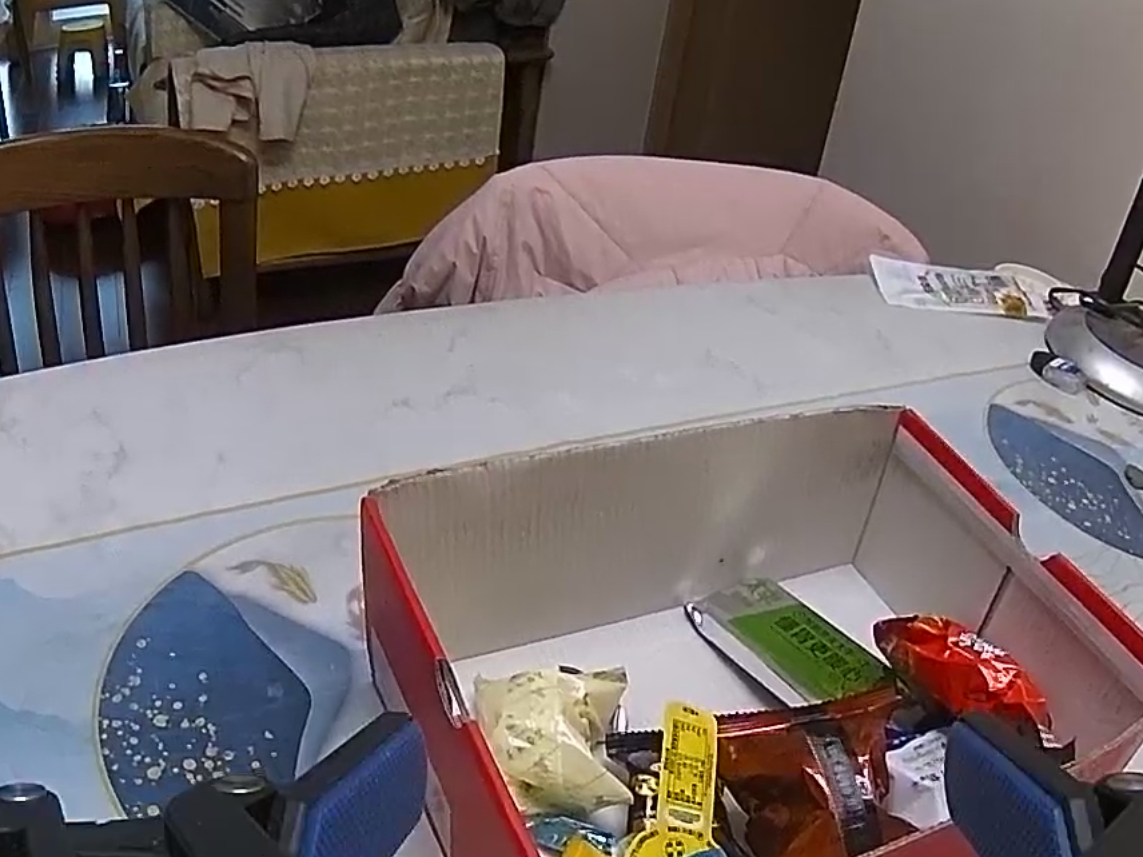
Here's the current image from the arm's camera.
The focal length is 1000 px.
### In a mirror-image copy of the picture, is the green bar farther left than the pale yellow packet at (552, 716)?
yes

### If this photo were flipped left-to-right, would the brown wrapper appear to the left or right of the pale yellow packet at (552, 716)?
left

